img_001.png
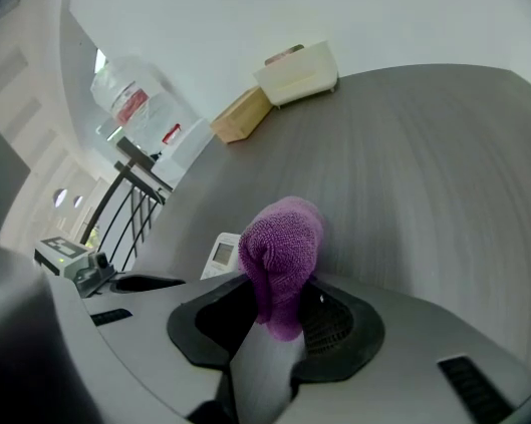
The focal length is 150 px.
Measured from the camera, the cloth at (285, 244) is 0.08 m away.
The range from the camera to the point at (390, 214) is 0.12 m.
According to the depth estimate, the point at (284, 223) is 0.09 m from the camera.
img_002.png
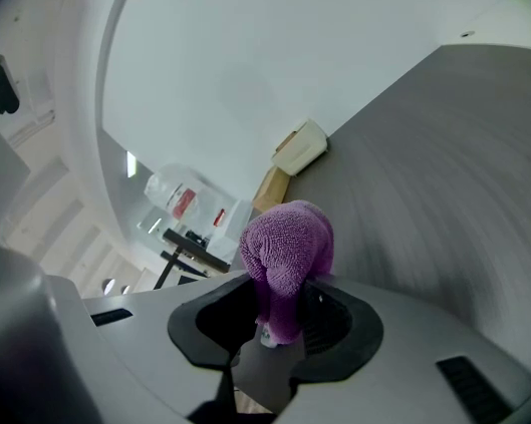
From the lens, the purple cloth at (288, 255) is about 0.08 m away.
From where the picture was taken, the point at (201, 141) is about 0.72 m away.
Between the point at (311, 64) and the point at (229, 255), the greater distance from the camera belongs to the point at (229, 255).
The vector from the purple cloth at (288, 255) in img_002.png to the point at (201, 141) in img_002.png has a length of 0.83 m.
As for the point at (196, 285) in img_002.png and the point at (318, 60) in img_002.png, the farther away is the point at (318, 60) in img_002.png.
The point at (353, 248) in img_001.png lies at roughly 0.13 m from the camera.
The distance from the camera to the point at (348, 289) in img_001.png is 0.07 m.
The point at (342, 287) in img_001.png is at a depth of 0.07 m.
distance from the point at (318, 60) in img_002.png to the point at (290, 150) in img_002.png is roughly 0.36 m
